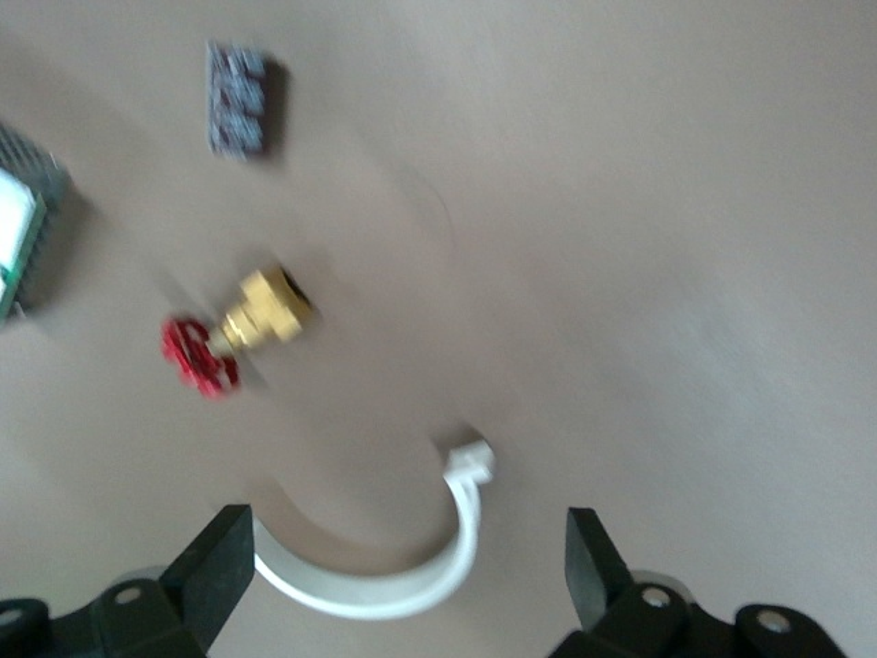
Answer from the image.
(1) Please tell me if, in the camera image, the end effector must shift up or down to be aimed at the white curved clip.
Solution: down
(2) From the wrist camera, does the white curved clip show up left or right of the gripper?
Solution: left
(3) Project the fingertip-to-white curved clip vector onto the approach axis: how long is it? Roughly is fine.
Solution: 7 inches
